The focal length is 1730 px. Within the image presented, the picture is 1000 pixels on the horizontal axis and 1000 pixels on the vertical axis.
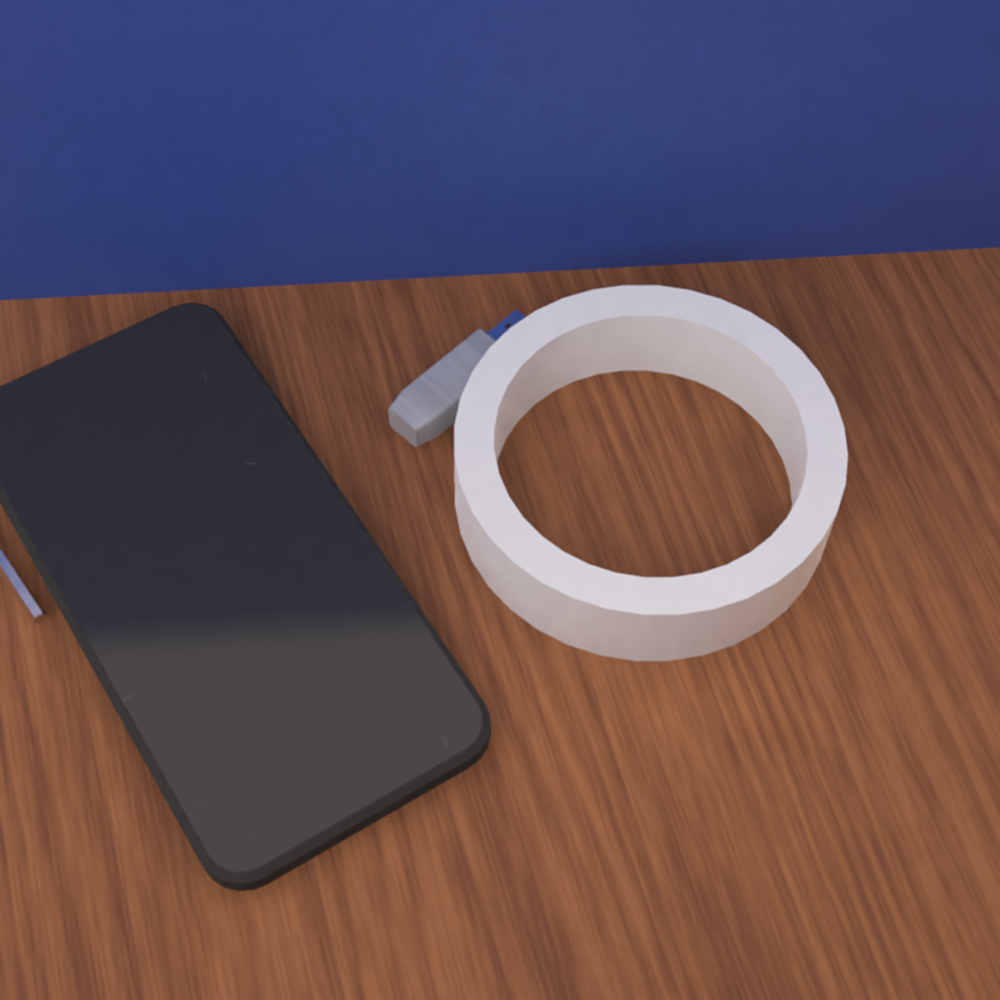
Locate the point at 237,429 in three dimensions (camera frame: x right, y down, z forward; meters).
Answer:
(-0.066, -0.018, 0.438)

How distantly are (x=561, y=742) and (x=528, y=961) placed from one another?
0.052 m

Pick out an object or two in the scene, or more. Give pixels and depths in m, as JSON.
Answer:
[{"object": "plug", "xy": [442, 387], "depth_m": 0.442}, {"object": "phone", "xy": [229, 597], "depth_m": 0.413}]

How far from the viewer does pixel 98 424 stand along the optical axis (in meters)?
0.438

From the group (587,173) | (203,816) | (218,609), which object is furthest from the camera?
(587,173)

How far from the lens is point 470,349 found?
0.448 meters

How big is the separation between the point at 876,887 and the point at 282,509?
0.166 meters

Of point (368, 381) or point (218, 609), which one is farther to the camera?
point (368, 381)

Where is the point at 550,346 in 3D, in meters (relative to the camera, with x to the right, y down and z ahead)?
(0.013, -0.039, 0.436)

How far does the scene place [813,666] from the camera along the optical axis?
414 mm

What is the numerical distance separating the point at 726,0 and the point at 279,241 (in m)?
0.134

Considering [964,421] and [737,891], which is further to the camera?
[964,421]

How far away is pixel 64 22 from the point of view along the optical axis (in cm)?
38.7

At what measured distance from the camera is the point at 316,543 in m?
0.421

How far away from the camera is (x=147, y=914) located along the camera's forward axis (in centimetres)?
38.1

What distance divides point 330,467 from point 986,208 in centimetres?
19.0

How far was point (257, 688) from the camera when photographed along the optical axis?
1.313ft

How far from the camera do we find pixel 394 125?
0.423m
